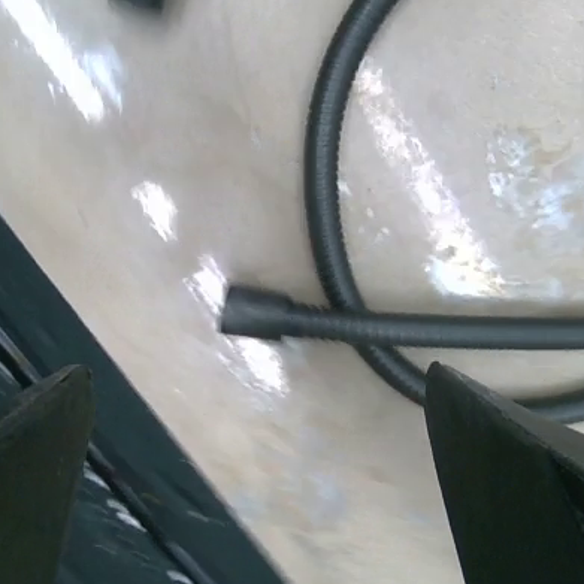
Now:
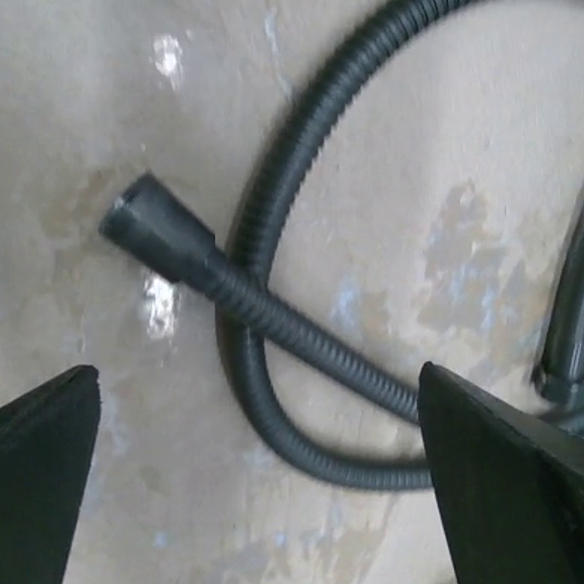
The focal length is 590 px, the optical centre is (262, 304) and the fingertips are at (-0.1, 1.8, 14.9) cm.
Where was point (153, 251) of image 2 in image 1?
[251, 328]
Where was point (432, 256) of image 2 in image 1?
[507, 201]
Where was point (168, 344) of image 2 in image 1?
[324, 375]
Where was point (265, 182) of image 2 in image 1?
[314, 236]
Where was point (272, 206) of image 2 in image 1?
[328, 250]
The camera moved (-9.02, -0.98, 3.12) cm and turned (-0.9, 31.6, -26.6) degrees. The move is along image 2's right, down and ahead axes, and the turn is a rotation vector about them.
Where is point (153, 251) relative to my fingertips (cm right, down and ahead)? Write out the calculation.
Match in image 1: (251, 328)
Lens distortion: small
With the camera's turn undone = (251, 328) rotated by (0.9, -31.6, 26.6) degrees = (-112, 228)
Parallax in x = -112 - 153 = -265 px
Pixels from centre = -112 - 262 = -374 px
Depth = (focal length * move right - pixels from centre * move ahead) / parallax = (590 * (-9.02) - (-374) * 3.12) / (-265) = (-5321.8 - (-1166.88)) / (-265) = -4154.92 / (-265) = 15.7 cm
Right of the camera = (x - centre x) * depth / focal length = (153 - 262) * 15.7 / 590 = -2.9 cm
Down from the camera = (y - centre y) * depth / focal length = (251 - 304) * 15.7 / 590 = -1.4 cm
Offset = (right, down, depth) - fingertips = (-2.9, -1.4, 15.7) - (-0.1, 1.8, 14.9) = (-2.8, -3.2, 0.8) cm
Would the fingertips close on that exact spot? no
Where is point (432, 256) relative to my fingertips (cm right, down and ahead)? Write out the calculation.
Match in image 1: (507, 201)
Lens distortion: small
With the camera's turn undone = (507, 201) rotated by (0.9, -31.6, 26.6) degrees = (200, 239)
Parallax in x = 200 - 432 = -232 px
Pixels from centre = 200 - 262 = -62 px
Depth = (focal length * move right - pixels from centre * move ahead) / parallax = (590 * (-9.02) - (-62) * 3.12) / (-232) = (-5321.8 - (-193.44)) / (-232) = -5128.36 / (-232) = 22.1 cm
Right of the camera = (x - centre x) * depth / focal length = (432 - 262) * 22.1 / 590 = 6.4 cm
Down from the camera = (y - centre y) * depth / focal length = (256 - 304) * 22.1 / 590 = -1.8 cm
Offset = (right, down, depth) - fingertips = (6.4, -1.8, 22.1) - (-0.1, 1.8, 14.9) = (6.5, -3.6, 7.2) cm
Would the fingertips close on that exact spot? no
